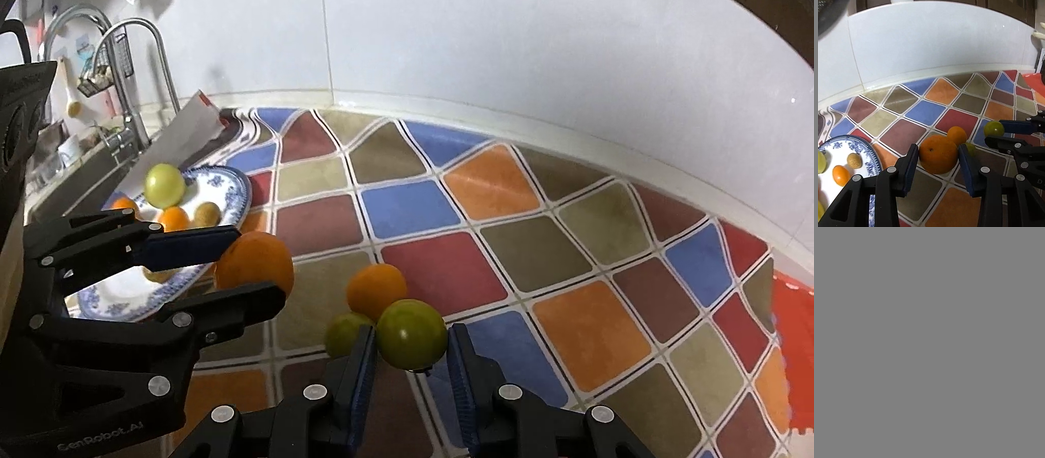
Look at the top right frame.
Depth of the point at (x=868, y=29) from the viewer? Give it in centimeters.
Answer: roughly 20.0 cm
So how much further back is the point at (x=965, y=59) than the blue-and-white plate at (x=868, y=155), then? Give it in centimeters.
Answer: roughly 14.7 cm
Length of the straight line joining the blue-and-white plate at (x=868, y=155) and the point at (x=965, y=59)? Give it in centimeters.
Answer: roughly 33.7 cm
